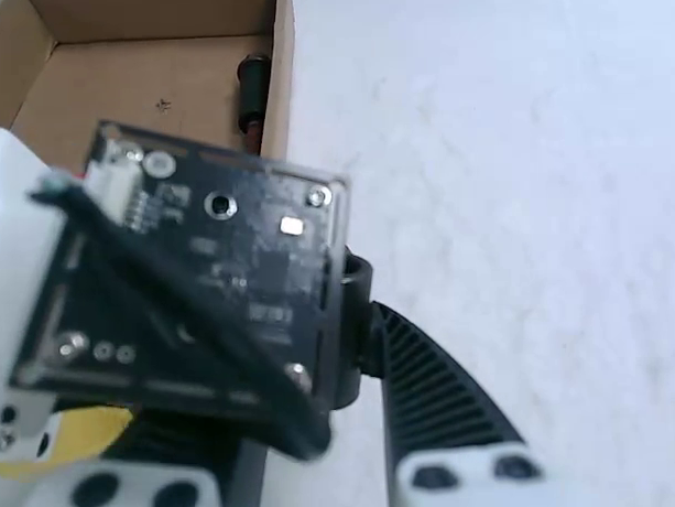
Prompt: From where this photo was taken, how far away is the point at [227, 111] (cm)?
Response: Somewhere near 27.4 cm.

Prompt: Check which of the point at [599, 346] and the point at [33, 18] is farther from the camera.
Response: The point at [33, 18] is deeper.

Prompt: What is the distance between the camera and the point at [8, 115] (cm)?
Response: It's about 25.7 cm away.

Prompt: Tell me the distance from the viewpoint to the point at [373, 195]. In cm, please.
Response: 24.7 cm.

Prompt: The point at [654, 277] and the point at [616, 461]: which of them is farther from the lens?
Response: The farther one is the point at [654, 277].

